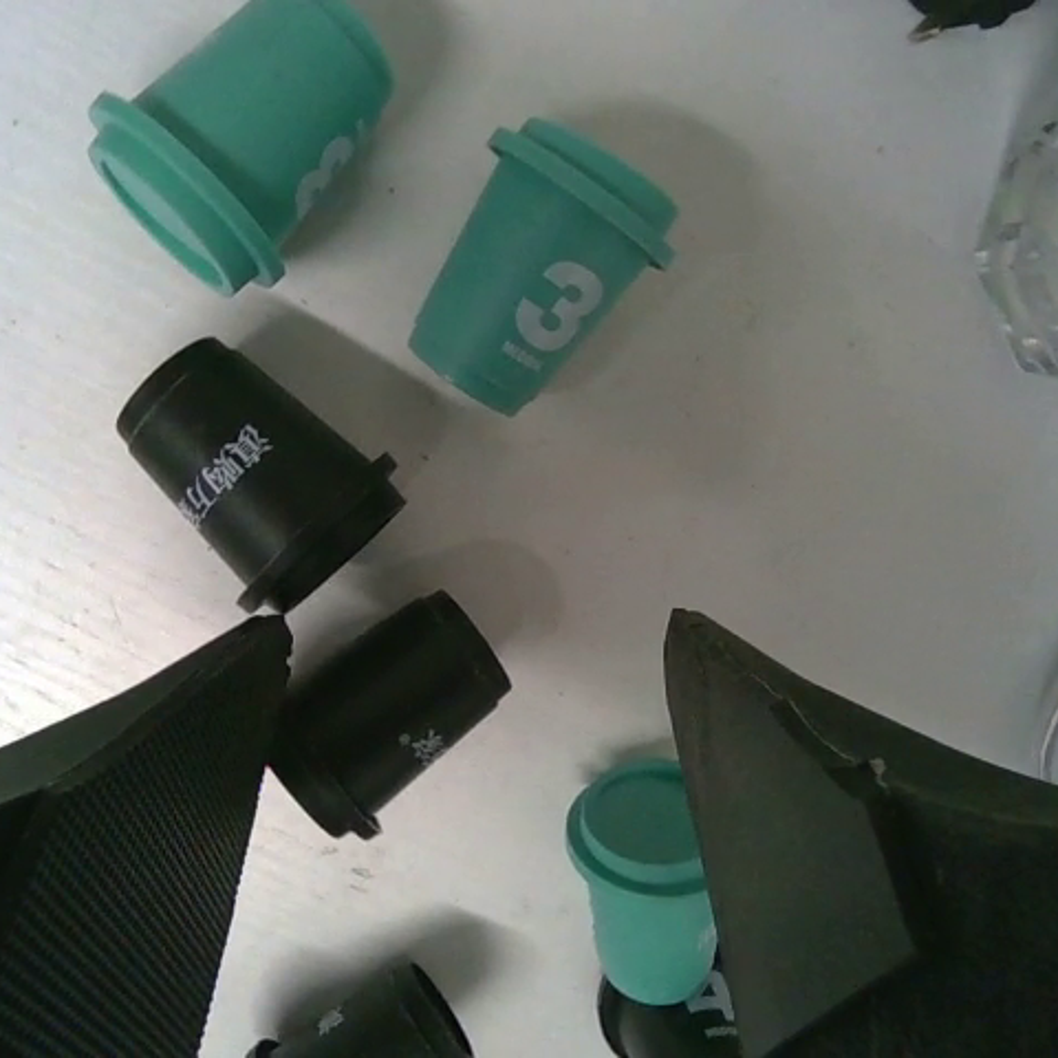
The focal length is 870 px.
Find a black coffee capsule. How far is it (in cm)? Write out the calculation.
Pixel: (285, 501)
Opposite edges: (168, 359), (343, 563)
Size in pixels = √((343 - 168)² + (563 - 359)²) = 269 px
Real size ≈ 4.4 cm
Distance = focal length × real size / size in pixels = 870 × 4.4 / 269 = 14.2 cm
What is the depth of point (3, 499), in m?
0.16
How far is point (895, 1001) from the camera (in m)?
0.07
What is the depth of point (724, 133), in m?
0.16
